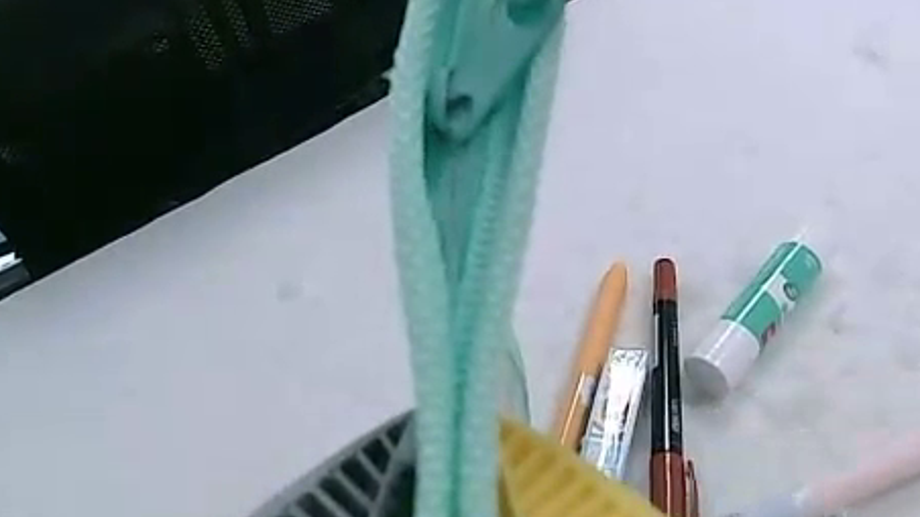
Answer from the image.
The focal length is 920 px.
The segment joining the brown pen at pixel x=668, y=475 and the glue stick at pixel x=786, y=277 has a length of 95 mm.
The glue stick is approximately 19 mm in width.
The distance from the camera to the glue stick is 352 mm.
